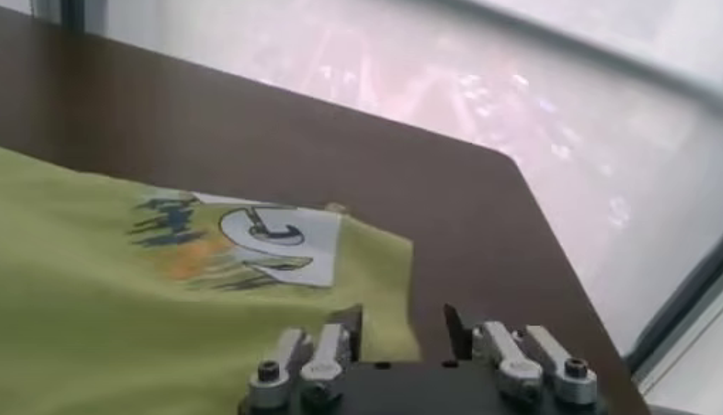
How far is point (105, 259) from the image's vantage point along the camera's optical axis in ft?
0.938

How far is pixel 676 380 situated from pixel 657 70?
77.4 cm

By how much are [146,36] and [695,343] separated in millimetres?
1260

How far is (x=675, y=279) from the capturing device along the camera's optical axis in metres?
0.979

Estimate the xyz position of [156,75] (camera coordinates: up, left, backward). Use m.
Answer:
(0.146, 0.227, -0.529)

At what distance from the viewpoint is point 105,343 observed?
24.4 cm

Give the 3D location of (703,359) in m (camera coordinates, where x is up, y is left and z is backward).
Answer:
(-0.356, -0.804, -1.045)

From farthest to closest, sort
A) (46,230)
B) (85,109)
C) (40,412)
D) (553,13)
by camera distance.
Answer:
(553,13), (85,109), (46,230), (40,412)

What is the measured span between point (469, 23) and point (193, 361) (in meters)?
0.659

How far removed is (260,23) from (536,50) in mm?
443

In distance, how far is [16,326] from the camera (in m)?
0.238

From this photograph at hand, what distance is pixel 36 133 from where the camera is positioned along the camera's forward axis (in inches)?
14.77

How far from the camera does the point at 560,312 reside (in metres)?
0.374

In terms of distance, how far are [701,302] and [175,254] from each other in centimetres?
106.3

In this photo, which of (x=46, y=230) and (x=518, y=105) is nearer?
(x=46, y=230)

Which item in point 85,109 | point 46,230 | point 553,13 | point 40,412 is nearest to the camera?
point 40,412

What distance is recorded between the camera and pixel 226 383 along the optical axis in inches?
9.55

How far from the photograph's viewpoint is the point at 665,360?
1.029 m

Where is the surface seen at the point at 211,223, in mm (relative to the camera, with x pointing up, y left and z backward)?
(-11, 107, -340)

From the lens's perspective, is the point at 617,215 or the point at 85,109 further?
the point at 617,215

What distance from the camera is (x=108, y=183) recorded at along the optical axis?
1.124 ft

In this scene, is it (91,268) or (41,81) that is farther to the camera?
(41,81)

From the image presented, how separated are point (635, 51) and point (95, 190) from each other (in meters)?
0.803
